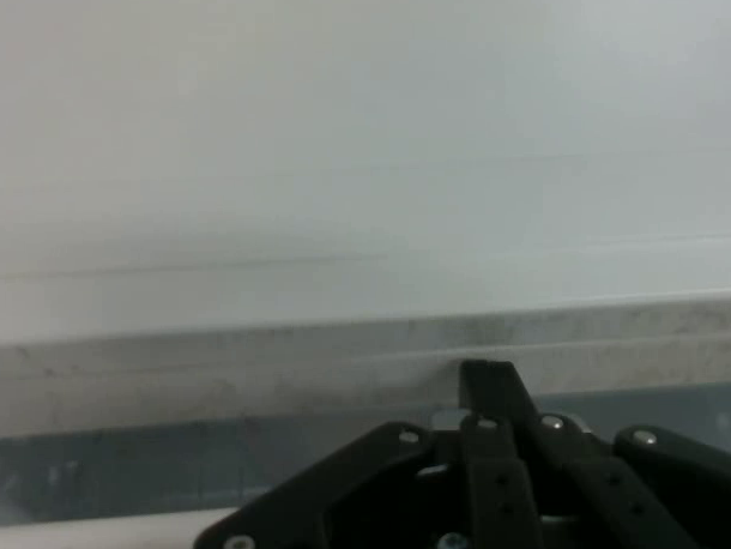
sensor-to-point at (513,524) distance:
4.0 in
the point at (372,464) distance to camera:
4.8 in
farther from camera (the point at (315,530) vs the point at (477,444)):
The point at (477,444)
